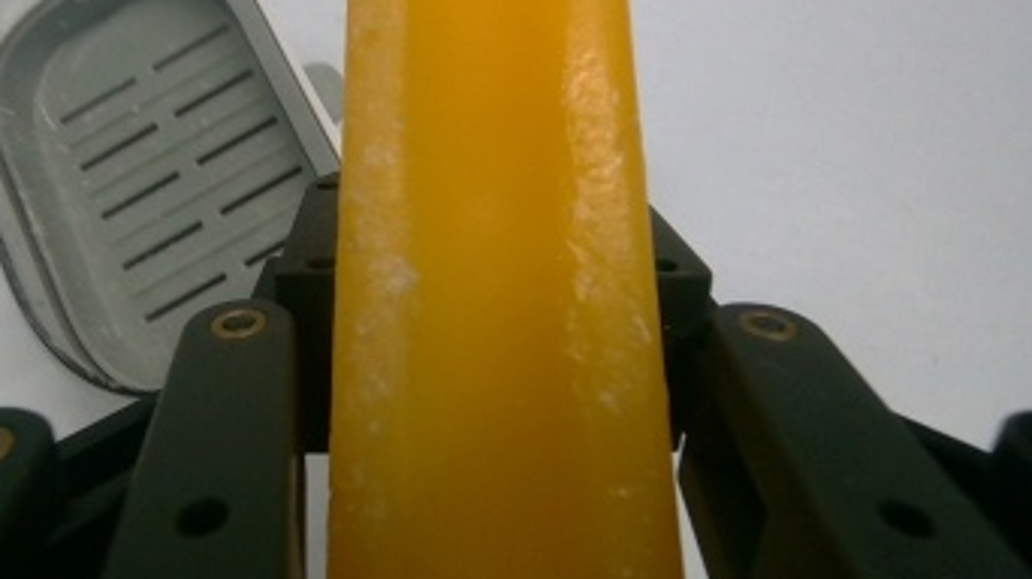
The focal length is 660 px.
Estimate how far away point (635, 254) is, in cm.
7.5
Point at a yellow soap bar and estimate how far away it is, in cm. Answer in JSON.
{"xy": [499, 456], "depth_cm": 6.8}
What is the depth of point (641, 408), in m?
0.070
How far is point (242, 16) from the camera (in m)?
0.179
